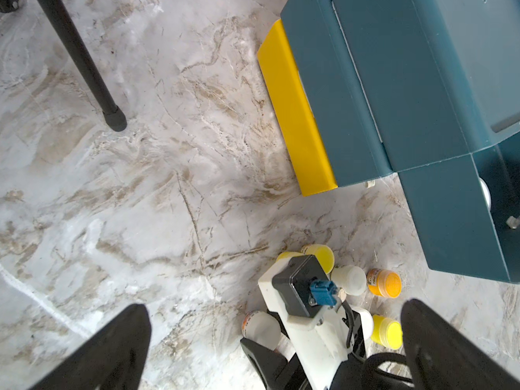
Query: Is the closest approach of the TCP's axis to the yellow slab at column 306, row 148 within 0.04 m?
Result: No
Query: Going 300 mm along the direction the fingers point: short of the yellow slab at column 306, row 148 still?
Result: No
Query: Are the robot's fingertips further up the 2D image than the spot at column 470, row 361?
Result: Yes
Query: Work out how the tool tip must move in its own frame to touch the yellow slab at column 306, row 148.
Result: 0.039 m right, 0.037 m down and 0.234 m forward
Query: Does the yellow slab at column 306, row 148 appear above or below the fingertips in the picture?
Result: Above
